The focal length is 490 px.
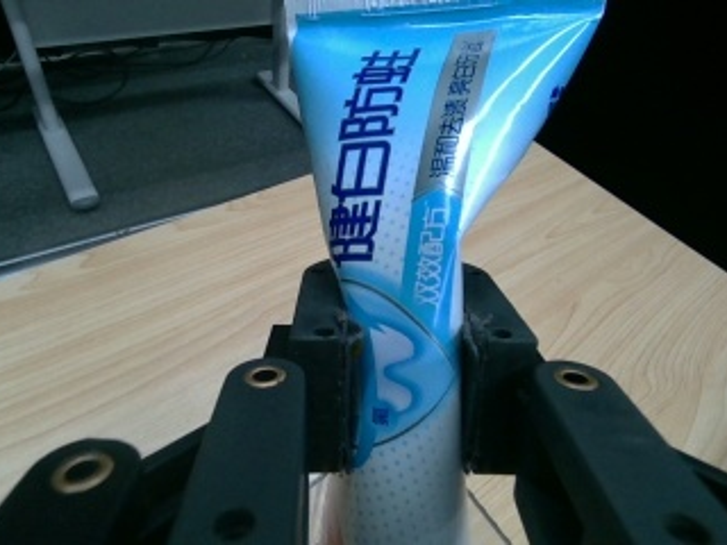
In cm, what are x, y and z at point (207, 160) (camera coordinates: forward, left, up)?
(141.5, 45.3, 32.7)

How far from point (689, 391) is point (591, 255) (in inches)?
5.30

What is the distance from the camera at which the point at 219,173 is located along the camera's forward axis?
1385 mm

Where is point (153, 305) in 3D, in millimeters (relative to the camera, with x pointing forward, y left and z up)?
(332, 144, -23)

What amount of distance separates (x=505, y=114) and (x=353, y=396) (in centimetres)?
5.3

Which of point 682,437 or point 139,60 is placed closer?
point 682,437

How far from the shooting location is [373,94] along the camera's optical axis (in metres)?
0.082

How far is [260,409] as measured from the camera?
0.065m

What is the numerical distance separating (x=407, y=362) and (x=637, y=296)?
402mm

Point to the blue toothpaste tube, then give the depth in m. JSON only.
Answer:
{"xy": [419, 171], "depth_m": 0.082}

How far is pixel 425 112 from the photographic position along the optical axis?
8.1 cm

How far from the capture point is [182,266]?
0.358 metres

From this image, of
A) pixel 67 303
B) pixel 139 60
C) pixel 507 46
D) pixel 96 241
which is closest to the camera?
pixel 507 46

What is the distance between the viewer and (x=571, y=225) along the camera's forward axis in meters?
0.468

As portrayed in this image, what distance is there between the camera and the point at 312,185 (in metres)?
0.443

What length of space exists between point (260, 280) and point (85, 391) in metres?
0.134

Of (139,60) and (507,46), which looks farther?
(139,60)

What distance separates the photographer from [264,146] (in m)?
1.505
